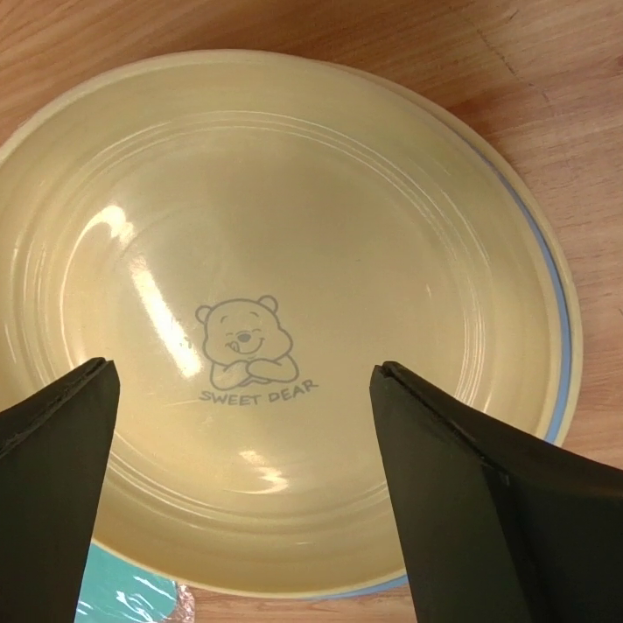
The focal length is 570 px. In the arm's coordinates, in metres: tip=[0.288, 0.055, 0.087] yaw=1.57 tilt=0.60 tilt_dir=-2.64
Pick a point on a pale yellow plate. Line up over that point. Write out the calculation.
Pale yellow plate: pixel (255, 229)
Going straight down, the gripper lands at: (294, 297)
Gap right in the image ≈ -0.013 m
Gap up in the image ≈ 0.025 m
Image right, in the arm's axes = (cos(yaw), sin(yaw)) = (cos(1.57), sin(1.57)) = (0.001, 1.000)
Image up, in the arm's axes = (-sin(yaw), cos(yaw)) = (-1.000, 0.001)
Move = gap right * image right + gap up * image up = -0.013 * (0.001, 1.000) + 0.025 * (-1.000, 0.001) = (-0.025, -0.013) m
New position = tip + move = (0.288, 0.055) + (-0.025, -0.013) = (0.263, 0.042) m
Distance to move = sqrt((-0.025)^2 + (-0.013)^2) = 0.028 m
Lined up already (within 0.02 m)? 0.028 >= 0.02, so no
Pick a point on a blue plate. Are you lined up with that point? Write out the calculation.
Blue plate: pixel (562, 308)
Going straight down, the gripper lands at: (294, 297)
Gap right in the image ≈ 0.082 m
Gap up in the image ≈ 0.010 m
Image right, in the arm's axes = (cos(yaw), sin(yaw)) = (cos(1.57), sin(1.57)) = (0.001, 1.000)
Image up, in the arm's axes = (-sin(yaw), cos(yaw)) = (-1.000, 0.001)
Move = gap right * image right + gap up * image up = 0.082 * (0.001, 1.000) + 0.010 * (-1.000, 0.001) = (-0.010, 0.082) m
New position = tip + move = (0.288, 0.055) + (-0.010, 0.082) = (0.278, 0.137) m
Distance to move = sqrt((-0.010)^2 + 0.082^2) = 0.083 m
Lined up (within 0.02 m)? 0.083 >= 0.02, so no
